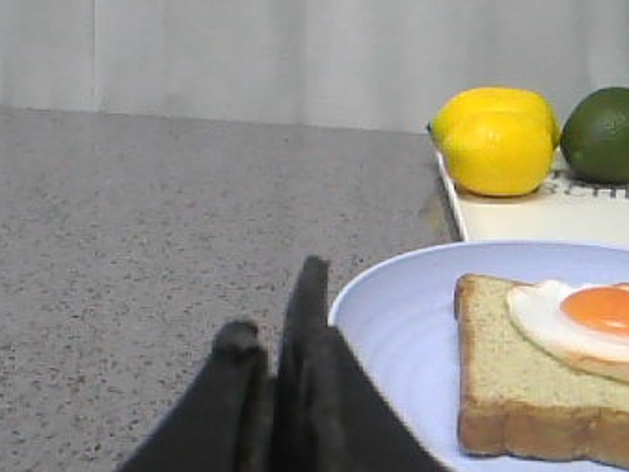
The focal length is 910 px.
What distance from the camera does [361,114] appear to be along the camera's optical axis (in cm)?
79.2

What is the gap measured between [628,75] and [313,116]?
268mm

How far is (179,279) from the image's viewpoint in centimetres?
45.3

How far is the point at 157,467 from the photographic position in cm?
8.4

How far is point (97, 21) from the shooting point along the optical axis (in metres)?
0.765

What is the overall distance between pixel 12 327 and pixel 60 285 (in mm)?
51

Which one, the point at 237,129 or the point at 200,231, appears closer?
the point at 200,231

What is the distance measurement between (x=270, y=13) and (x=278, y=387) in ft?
2.208

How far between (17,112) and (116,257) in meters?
0.366

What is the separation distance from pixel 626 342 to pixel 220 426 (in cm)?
26.7

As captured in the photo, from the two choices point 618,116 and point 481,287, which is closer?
point 481,287

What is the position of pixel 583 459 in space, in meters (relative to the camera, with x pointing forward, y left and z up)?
(0.312, -0.089, -0.074)

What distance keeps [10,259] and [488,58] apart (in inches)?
18.14

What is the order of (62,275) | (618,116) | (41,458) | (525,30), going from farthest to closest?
(525,30) > (618,116) > (62,275) > (41,458)

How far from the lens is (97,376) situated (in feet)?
1.169

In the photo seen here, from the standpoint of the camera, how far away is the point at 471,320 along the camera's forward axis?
1.197 ft

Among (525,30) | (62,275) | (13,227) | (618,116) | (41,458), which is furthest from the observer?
(525,30)

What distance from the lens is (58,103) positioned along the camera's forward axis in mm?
794

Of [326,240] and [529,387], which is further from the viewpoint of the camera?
[326,240]

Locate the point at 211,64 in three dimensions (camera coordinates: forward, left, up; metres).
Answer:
(0.777, 0.089, 0.148)

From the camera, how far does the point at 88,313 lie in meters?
0.410

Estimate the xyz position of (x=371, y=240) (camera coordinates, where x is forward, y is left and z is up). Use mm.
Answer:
(524, -32, -3)

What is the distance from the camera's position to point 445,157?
0.603 metres
